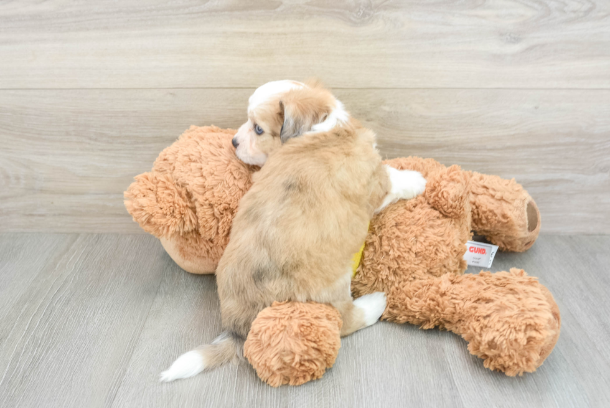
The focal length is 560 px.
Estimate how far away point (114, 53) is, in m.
0.620
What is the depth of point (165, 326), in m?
0.579
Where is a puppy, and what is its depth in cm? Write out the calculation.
Position in the image: (300, 215)
Edges: (218, 365), (340, 103)
Size in pixels = √((340 − 218)² + (365 − 103)²) = 289 px
Real size ≈ 26.6 cm
Depth = focal length × real size ÷ size in pixels = 560 × 26.6 ÷ 289 = 51.5 cm
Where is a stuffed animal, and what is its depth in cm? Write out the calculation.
Position in the image: (386, 257)
Edges: (125, 204), (554, 304)
Size in pixels = √((554 − 125)² + (304 − 204)²) = 441 px
Real size ≈ 44.3 cm
Depth = focal length × real size ÷ size in pixels = 560 × 44.3 ÷ 441 = 56.3 cm
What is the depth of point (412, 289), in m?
0.550
